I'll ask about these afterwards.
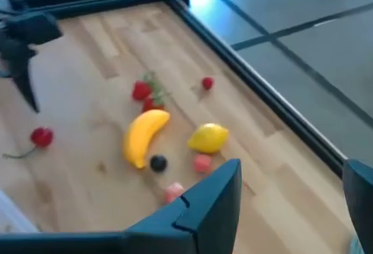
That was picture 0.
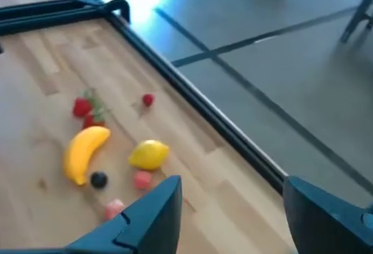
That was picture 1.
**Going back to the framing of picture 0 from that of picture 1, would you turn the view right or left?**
left

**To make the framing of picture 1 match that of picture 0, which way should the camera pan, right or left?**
left

